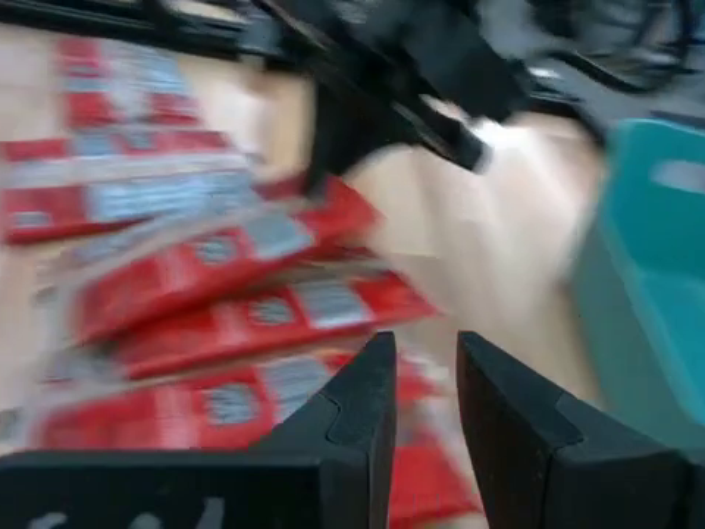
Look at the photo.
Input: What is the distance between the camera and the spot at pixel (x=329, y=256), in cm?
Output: 30.3 cm
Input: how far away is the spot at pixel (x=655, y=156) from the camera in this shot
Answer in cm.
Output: 32.1 cm
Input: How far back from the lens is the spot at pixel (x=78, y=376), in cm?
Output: 23.5 cm
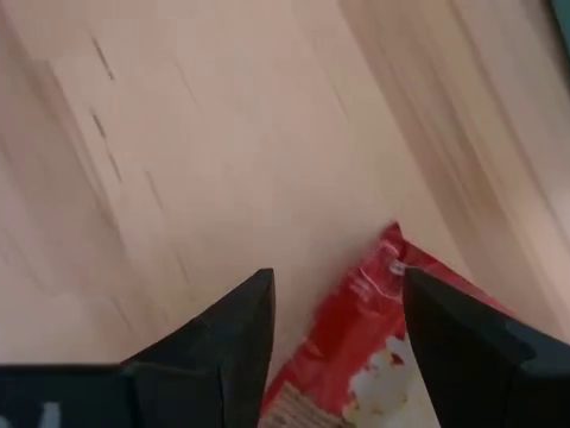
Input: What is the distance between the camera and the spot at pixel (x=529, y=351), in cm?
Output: 6.0 cm
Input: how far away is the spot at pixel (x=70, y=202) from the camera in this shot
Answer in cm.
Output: 12.6 cm
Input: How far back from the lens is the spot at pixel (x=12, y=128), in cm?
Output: 12.6 cm
